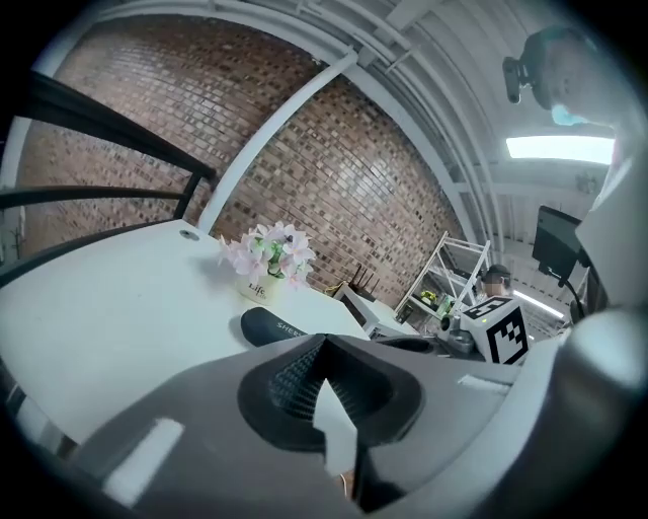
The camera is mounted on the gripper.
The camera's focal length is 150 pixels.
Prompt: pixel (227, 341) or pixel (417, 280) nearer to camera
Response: pixel (227, 341)

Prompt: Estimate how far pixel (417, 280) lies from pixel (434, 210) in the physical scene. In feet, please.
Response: 2.9 feet

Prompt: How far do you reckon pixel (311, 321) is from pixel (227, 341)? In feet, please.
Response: 0.9 feet

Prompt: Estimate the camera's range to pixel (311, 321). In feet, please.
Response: 1.4 feet

